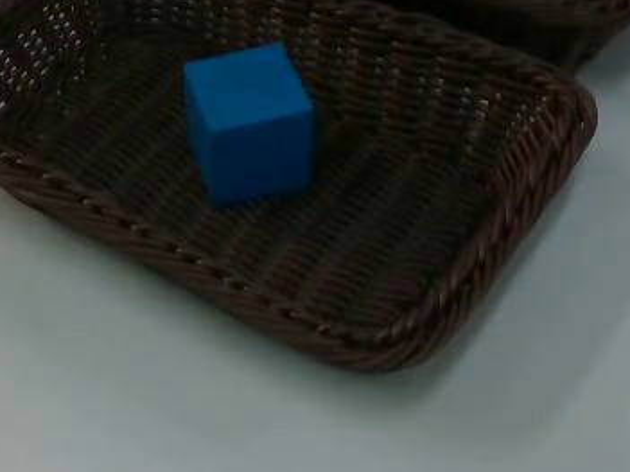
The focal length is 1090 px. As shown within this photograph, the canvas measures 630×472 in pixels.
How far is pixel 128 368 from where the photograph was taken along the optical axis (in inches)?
18.52

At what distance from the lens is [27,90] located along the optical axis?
1.840 feet

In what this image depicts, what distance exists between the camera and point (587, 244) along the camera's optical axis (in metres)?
0.53

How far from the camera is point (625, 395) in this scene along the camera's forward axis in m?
0.47

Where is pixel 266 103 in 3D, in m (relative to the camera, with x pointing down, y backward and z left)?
(-0.060, -0.495, 0.022)

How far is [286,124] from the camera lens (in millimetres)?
494

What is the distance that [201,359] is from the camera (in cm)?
47.5

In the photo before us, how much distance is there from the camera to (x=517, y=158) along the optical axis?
1.683 ft

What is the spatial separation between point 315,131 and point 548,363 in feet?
0.55

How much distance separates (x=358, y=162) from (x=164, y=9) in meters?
0.15

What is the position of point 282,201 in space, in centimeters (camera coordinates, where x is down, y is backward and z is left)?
(-1.6, -52.4, 1.5)

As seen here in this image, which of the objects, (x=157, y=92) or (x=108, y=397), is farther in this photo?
(x=157, y=92)

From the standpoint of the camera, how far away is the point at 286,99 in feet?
1.63

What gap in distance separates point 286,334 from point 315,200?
119mm

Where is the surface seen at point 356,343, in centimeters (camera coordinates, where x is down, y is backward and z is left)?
(4.0, -40.9, -1.5)

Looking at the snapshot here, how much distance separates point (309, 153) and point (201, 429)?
0.14 metres

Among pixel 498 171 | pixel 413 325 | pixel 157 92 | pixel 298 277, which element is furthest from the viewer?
pixel 157 92

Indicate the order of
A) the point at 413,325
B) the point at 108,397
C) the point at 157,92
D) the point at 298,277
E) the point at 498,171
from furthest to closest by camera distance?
the point at 157,92
the point at 498,171
the point at 298,277
the point at 108,397
the point at 413,325

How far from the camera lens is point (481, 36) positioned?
579 mm

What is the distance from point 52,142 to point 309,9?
14.6cm

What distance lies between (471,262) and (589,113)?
4.09 inches

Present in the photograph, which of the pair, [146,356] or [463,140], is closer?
[146,356]

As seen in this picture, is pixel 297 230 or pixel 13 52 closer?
pixel 297 230
